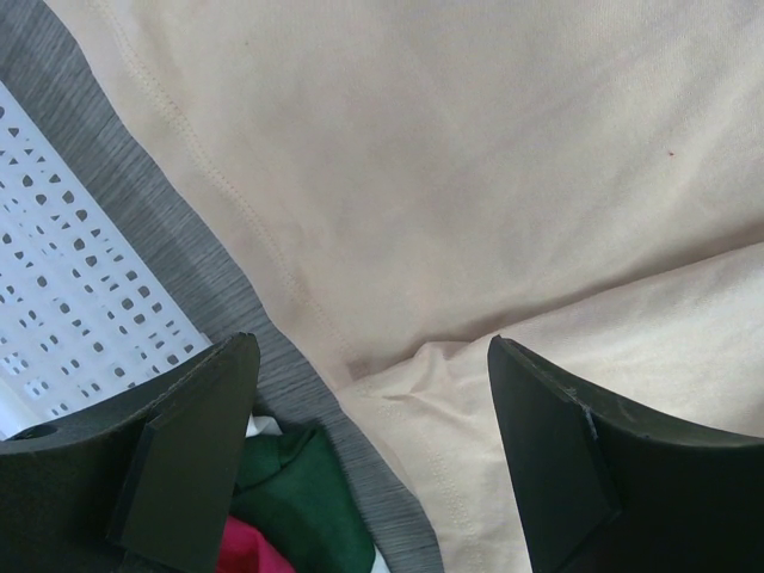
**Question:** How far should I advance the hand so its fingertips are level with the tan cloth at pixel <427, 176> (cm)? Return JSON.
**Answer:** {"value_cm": 6}

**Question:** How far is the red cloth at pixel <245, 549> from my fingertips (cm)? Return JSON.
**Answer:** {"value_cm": 15}

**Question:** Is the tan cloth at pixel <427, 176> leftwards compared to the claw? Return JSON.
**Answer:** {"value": false}

